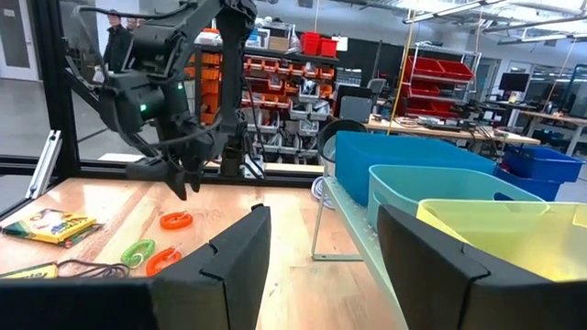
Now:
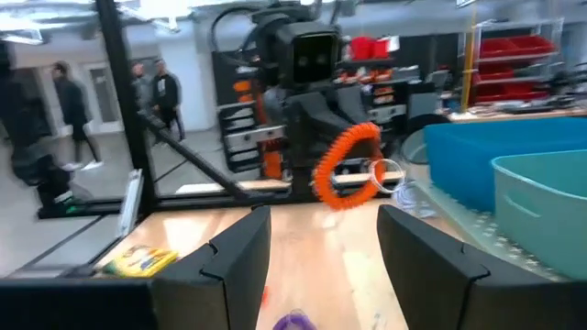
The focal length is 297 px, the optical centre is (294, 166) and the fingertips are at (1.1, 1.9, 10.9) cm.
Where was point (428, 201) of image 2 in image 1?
[329, 194]
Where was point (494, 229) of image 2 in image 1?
[366, 220]
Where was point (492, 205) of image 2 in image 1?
[367, 202]
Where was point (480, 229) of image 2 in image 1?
[357, 219]
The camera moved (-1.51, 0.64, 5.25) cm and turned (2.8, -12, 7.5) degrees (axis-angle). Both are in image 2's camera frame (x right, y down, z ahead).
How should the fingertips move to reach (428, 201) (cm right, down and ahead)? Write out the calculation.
Match in image 1: (329, 194)
Lens distortion: small
With the camera's turn undone = (329, 194) rotated by (-2.8, 12, -7.5) degrees = (399, 201)
Disparity in x = 399 - 428 = -29 px
Pixels from centre = 399 - 294 = 105 px
Depth = (focal length * move right - pixels from centre * move ahead) / disparity = (297 * (-1.51) - 105 * 5.25) / (-29) = (-448.47 - 551.25) / (-29) = -999.72 / (-29) = 34.5 cm
Right of the camera = (x - centre x) * depth / focal length = (428 - 294) * 34.5 / 297 = 15.6 cm
Down from the camera = (y - centre y) * depth / focal length = (201 - 166) * 34.5 / 297 = 4.1 cm
Offset = (right, down, depth) - fingertips = (15.6, 4.1, 34.5) - (1.1, 1.9, 10.9) = (14.5, 2.2, 23.6) cm
Would closing now pinch that exact spot? no
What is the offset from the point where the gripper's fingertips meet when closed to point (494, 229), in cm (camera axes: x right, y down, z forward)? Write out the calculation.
Match in image 1: (366, 220)
Lens distortion: small
With the camera's turn undone = (366, 220) rotated by (-2.8, 12, -7.5) degrees = (446, 225)
Disparity in x = 446 - 494 = -48 px
Pixels from centre = 446 - 294 = 152 px
Depth = (focal length * move right - pixels from centre * move ahead) / disparity = (297 * (-1.51) - 152 * 5.25) / (-48) = (-448.47 - 798) / (-48) = -1246.47 / (-48) = 26.0 cm
Right of the camera ≈ 17.7 cm
Down from the camera ≈ 5.6 cm
Offset = (right, down, depth) - fingertips = (17.7, 5.6, 26.0) - (1.1, 1.9, 10.9) = (16.6, 3.7, 15.1) cm
Would closing now pinch that exact spot? no
